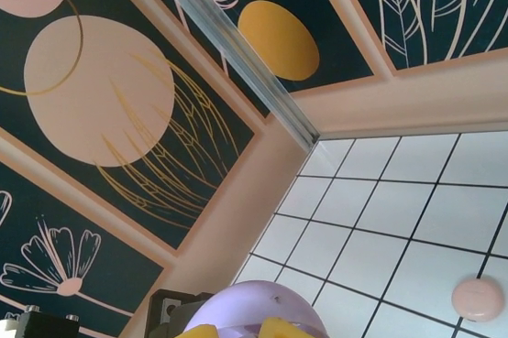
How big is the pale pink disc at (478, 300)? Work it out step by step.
Actual size ≈ 5.1 cm
Edge pixels: (478, 277), (478, 321)
Apparent size = 321 - 277 = 44 px
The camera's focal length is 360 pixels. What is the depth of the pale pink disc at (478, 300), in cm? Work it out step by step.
Distance from the camera = focal length × actual size / apparent size = 360 × 5.1 / 44 = 41.7 cm
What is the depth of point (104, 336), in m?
0.674
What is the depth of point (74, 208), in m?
0.622
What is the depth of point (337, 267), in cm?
57.9
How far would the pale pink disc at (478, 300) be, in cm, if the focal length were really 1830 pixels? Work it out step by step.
Distance from the camera = focal length × actual size / apparent size = 1830 × 5.1 / 44 = 212.1 cm
